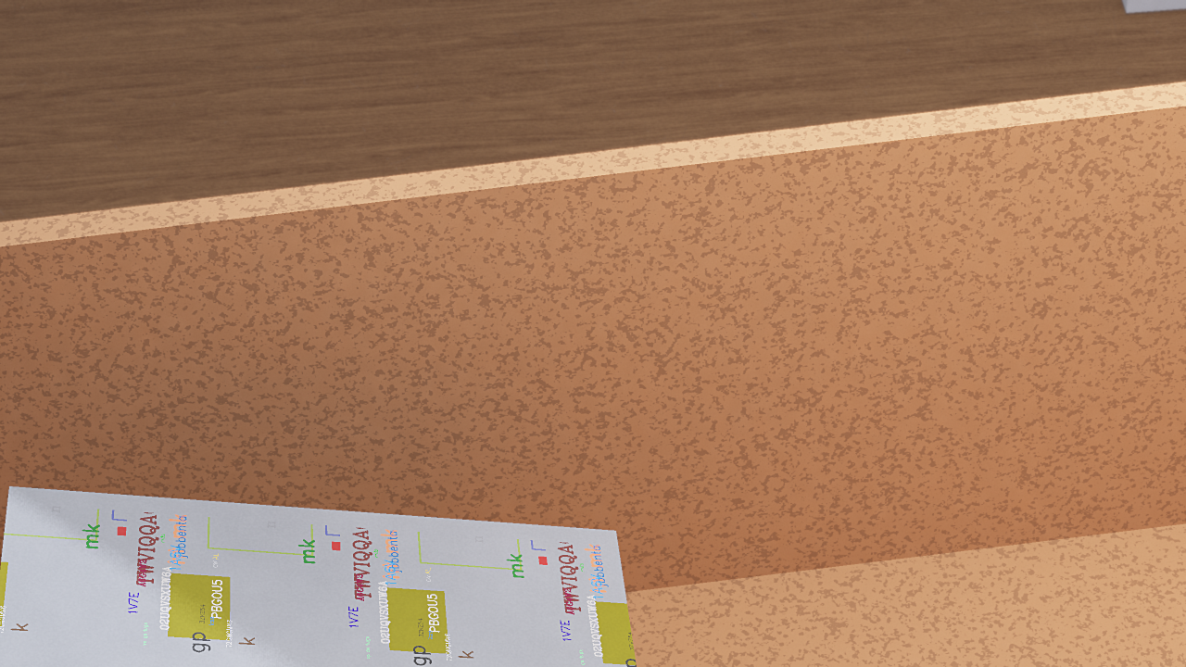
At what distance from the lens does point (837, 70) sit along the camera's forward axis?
8.639 ft

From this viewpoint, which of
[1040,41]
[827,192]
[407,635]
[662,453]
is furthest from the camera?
[1040,41]

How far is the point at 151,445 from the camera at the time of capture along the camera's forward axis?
73.3 centimetres

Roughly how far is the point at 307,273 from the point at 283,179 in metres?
1.88

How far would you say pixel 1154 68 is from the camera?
8.499 feet

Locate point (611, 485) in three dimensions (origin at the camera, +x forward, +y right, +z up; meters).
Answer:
(0.761, 0.006, -0.048)

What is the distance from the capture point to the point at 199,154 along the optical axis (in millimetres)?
2607

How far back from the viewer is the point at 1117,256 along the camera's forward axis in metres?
0.72

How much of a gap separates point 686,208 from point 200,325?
14.4 centimetres

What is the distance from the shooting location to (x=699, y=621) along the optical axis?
77.9cm

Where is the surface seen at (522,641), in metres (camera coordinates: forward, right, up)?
(0.643, -0.019, -0.081)

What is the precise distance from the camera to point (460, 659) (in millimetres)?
634

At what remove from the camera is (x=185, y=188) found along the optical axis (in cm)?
256.1

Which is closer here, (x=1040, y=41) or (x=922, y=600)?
(x=922, y=600)

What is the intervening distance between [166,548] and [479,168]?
0.14 metres

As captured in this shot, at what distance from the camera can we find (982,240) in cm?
71.3

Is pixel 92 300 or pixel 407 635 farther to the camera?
pixel 92 300

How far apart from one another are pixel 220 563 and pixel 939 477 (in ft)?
0.81

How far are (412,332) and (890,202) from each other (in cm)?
14.4

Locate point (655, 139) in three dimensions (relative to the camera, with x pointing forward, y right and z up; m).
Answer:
(2.562, 0.066, 0.204)

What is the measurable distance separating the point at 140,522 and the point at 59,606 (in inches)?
1.46

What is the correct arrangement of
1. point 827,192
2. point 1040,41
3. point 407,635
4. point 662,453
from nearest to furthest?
point 407,635 → point 827,192 → point 662,453 → point 1040,41

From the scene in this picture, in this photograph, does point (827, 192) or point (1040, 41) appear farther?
point (1040, 41)
